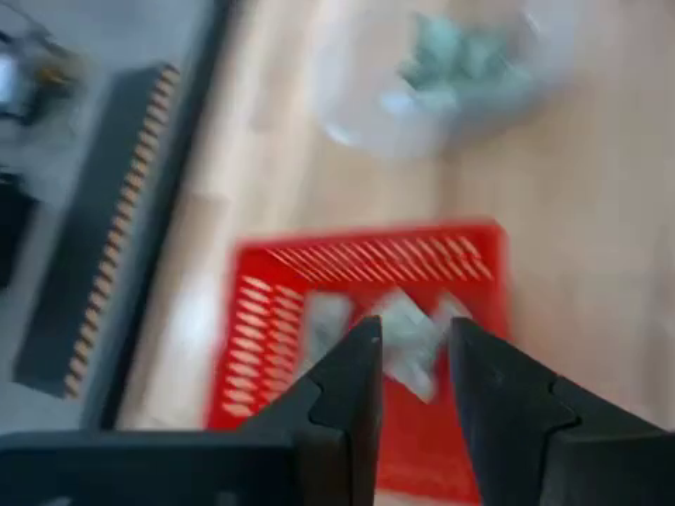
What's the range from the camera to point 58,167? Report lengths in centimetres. The z-distance from the camera to point 58,167 is 221 centimeters.
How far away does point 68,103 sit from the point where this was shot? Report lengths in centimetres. Point 68,103 has a depth from the camera of 236 centimeters.
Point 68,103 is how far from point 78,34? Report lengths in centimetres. The distance separating point 78,34 and point 68,103 is roughly 47 centimeters.
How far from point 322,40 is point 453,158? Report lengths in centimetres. Taking depth into account, point 453,158 and point 322,40 are 16 centimeters apart.
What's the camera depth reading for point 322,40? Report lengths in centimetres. In this image, the depth of point 322,40 is roughly 36 centimeters.
